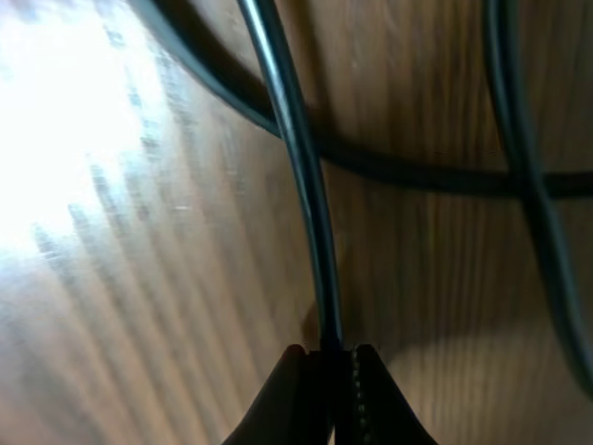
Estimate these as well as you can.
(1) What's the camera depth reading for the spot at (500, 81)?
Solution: Close to 2.6 in.
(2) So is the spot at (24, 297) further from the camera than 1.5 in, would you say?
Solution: Yes.
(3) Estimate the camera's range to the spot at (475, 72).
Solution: 2.7 in, roughly.
